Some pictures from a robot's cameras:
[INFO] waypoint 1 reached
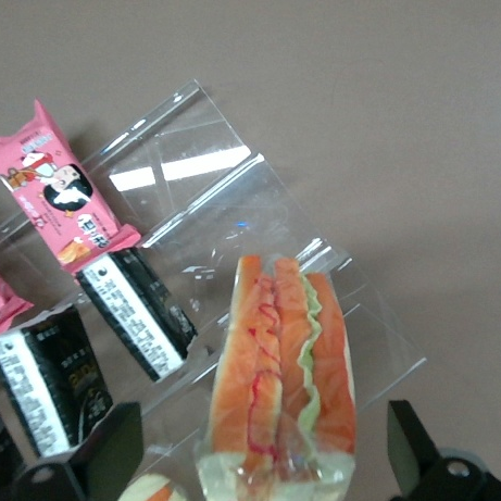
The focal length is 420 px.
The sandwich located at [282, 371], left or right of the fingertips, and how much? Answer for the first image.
right by 0.5cm
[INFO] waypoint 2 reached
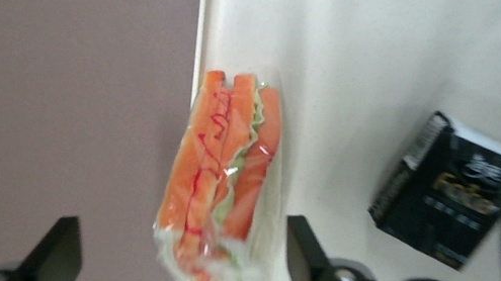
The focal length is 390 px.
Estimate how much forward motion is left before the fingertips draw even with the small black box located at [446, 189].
4.7cm
